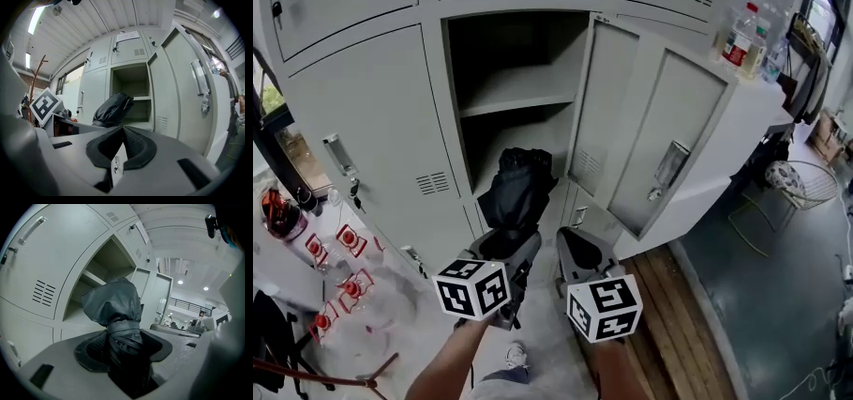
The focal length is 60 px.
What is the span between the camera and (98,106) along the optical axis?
36.5 centimetres

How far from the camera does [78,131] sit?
0.083 m

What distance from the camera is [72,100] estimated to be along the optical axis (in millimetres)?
1540

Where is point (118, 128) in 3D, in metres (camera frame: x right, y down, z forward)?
(-0.007, 0.056, 0.095)

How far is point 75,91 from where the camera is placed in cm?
154.3

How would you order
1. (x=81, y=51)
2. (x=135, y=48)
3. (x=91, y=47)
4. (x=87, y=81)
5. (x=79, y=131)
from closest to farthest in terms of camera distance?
(x=79, y=131) < (x=135, y=48) < (x=87, y=81) < (x=91, y=47) < (x=81, y=51)

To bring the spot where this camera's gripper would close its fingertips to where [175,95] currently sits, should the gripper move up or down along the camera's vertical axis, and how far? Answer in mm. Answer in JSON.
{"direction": "up", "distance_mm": 57}

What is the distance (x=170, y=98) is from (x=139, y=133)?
0.182 metres

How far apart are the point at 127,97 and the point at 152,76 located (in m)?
0.227

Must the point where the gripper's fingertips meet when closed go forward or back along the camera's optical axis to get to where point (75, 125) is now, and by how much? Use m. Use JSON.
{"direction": "back", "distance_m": 0.023}

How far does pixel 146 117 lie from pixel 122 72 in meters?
0.533

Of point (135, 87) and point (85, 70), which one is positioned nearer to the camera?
point (85, 70)

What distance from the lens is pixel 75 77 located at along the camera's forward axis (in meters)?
1.703

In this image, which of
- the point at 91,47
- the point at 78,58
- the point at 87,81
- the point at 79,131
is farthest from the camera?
the point at 78,58

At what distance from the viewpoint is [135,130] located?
3.35 inches

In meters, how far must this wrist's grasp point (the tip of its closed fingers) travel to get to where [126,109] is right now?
0.057

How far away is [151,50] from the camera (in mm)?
317

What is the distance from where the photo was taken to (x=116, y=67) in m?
0.380

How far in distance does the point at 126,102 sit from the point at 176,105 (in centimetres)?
16.6

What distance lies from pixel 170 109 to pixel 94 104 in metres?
0.423

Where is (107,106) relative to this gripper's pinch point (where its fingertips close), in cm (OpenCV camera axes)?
(-3.6, -2.8, 5.0)

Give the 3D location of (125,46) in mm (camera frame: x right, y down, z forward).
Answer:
(19, -407, 379)

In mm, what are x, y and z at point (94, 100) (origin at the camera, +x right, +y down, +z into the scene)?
(-204, 26, 381)

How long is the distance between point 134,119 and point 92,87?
0.527m

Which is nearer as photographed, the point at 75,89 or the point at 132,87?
the point at 132,87

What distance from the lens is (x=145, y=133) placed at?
0.076 meters

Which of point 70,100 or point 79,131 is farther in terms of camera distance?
point 70,100
